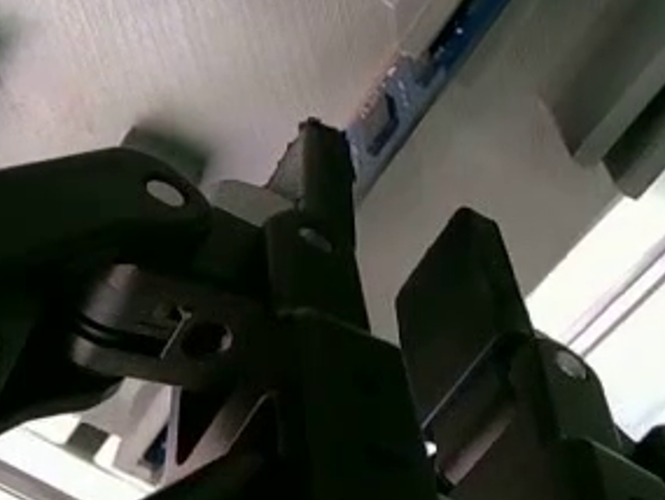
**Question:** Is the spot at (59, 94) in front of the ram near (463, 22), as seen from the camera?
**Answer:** Nope.

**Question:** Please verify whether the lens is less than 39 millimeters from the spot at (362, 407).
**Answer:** Nope.

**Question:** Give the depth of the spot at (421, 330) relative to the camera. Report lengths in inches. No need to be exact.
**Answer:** 6 inches.

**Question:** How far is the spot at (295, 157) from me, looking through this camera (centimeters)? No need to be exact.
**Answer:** 15 centimeters.

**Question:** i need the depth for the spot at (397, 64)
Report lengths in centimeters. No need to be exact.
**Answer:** 17 centimeters.

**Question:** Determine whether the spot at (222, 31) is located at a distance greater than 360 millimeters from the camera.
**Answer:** Nope.

